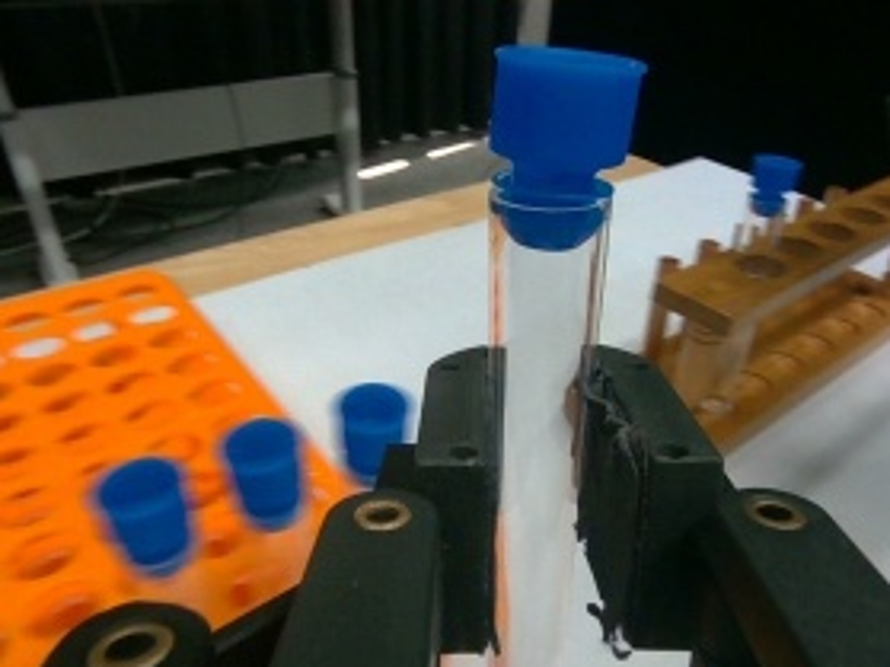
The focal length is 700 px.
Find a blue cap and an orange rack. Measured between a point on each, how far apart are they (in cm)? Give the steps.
Blue cap: at (141, 496), depth: about 12.4 cm
Orange rack: at (14, 394), depth: about 24.9 cm
Gap in the image plane: about 10.8 cm
Depth gap = 24.9 - 12.4 = 12.5 cm
Distance = sqrt(gap in the image plane^2 + depth gap^2) = sqrt(10.8^2 + 12.5^2) = 16.5 cm
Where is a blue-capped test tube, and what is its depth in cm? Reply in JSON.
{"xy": [563, 106], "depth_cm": 5.9}
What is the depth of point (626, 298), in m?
0.425
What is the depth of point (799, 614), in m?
0.057
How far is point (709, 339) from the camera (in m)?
0.269
